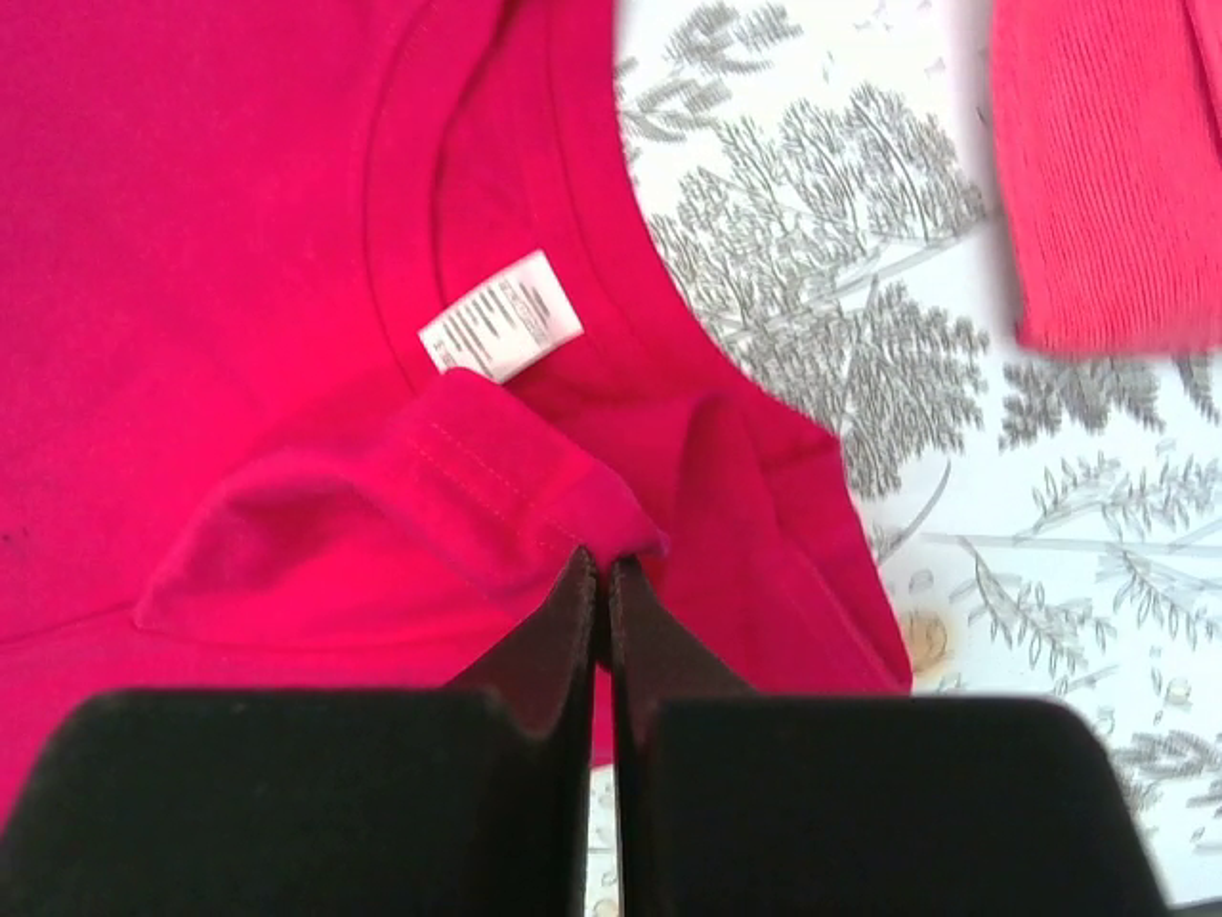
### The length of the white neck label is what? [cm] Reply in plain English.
I make the white neck label about 4.0 centimeters.

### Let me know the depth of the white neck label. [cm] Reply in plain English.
20.4 centimeters, roughly.

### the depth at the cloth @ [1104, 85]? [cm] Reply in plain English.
I'd say 16.0 centimeters.

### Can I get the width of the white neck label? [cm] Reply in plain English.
2.5 centimeters or so.

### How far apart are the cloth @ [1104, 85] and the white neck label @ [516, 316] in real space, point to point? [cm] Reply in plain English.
Roughly 14.5 centimeters.

